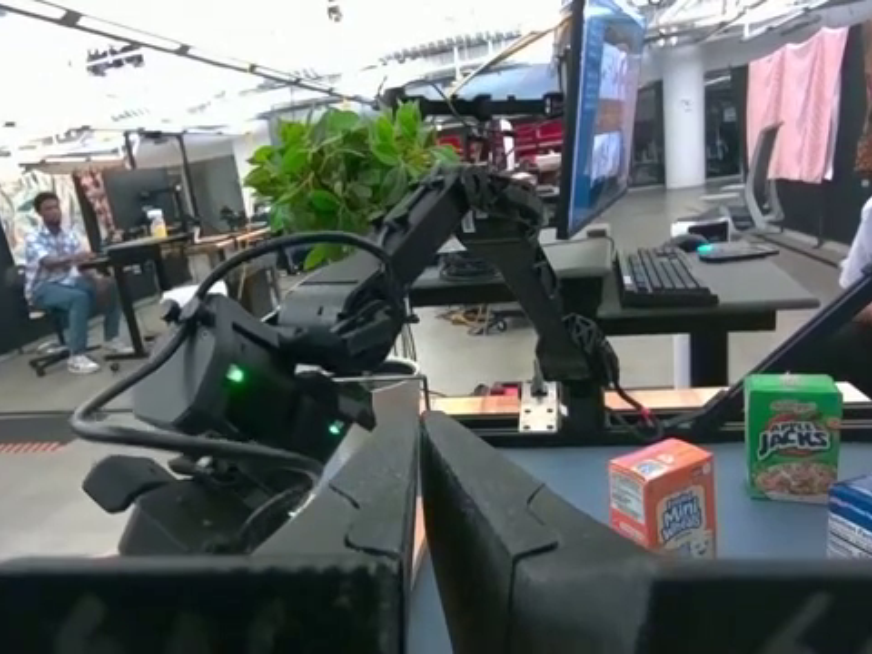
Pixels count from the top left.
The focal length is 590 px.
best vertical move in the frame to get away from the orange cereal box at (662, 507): up
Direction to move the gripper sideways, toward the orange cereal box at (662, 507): right.
